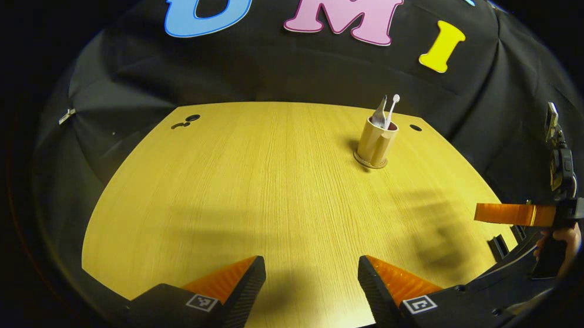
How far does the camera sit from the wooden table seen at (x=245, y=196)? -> 34cm
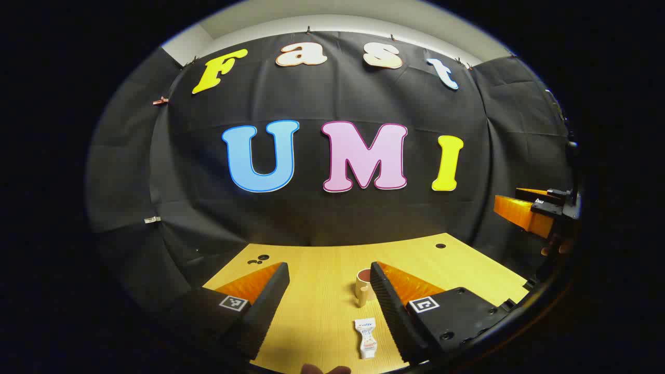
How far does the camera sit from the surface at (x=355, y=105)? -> 54cm
